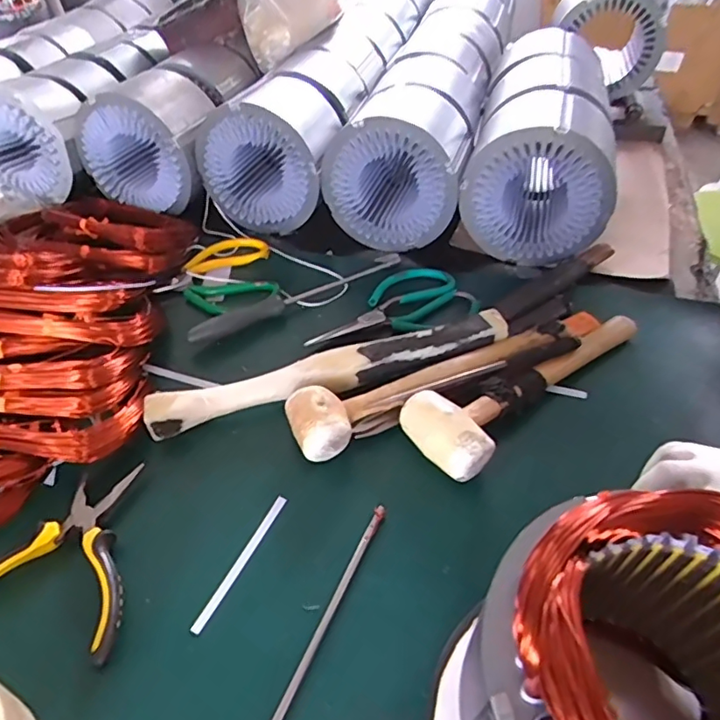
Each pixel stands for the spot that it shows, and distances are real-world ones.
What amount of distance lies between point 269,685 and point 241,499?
135 millimetres

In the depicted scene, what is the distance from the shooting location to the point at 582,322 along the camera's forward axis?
0.551 m

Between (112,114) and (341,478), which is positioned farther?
(112,114)

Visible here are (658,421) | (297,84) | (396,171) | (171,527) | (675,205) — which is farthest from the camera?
(675,205)

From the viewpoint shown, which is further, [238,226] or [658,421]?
[238,226]

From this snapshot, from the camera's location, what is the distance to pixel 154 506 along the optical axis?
0.424 meters

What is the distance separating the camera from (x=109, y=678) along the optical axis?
1.124ft

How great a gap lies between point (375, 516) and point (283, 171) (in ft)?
1.408

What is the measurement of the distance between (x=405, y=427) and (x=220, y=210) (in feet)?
1.382

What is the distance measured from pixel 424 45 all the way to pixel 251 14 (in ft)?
1.003

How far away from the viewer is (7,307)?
0.493 m

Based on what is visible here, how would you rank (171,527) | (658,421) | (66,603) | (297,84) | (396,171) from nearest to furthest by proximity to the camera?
(66,603), (171,527), (658,421), (396,171), (297,84)

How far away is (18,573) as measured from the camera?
38.3 cm

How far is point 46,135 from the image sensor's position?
0.678 meters

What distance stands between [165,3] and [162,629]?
121.4 centimetres

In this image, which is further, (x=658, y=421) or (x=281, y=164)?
(x=281, y=164)

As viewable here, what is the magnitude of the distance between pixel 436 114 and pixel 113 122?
1.288 feet

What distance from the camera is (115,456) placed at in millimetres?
453

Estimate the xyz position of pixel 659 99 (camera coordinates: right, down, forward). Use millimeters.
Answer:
(520, -453, 960)

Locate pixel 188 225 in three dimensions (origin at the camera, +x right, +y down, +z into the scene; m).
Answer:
(-0.218, -0.171, 0.696)

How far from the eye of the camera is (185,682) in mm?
342

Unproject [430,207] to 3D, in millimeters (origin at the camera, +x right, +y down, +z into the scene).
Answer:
(81, -175, 631)

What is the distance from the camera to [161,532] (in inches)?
16.16
